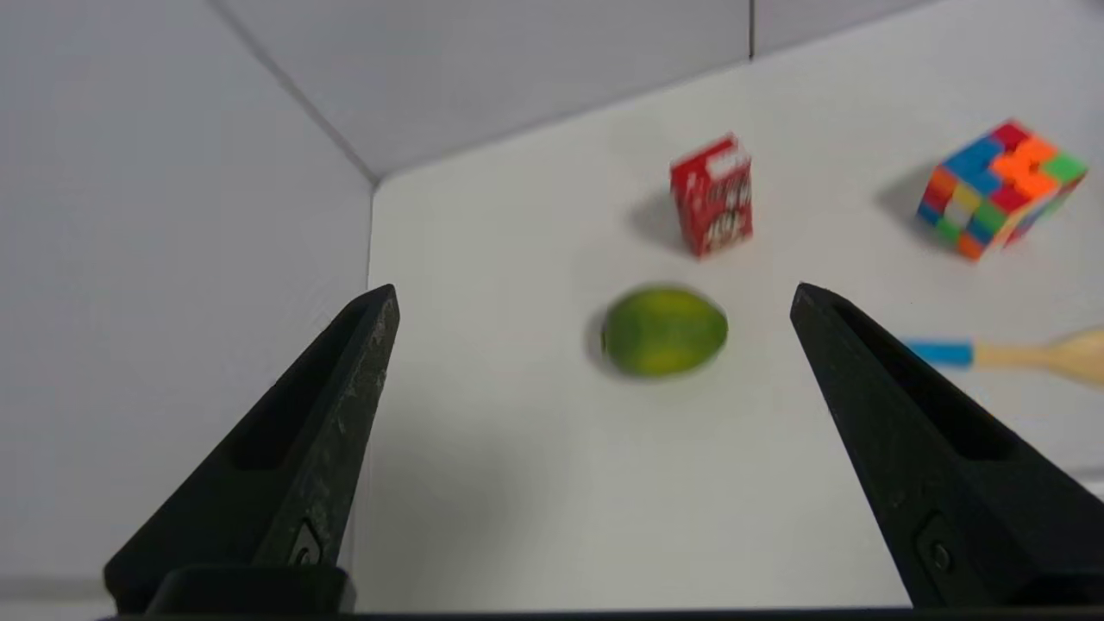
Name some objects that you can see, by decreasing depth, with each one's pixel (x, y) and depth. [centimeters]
1. red small box: [711, 185]; 37.4 cm
2. green mango: [655, 331]; 36.5 cm
3. colorful puzzle cube: [990, 192]; 34.2 cm
4. wooden spoon: [1079, 357]; 33.0 cm

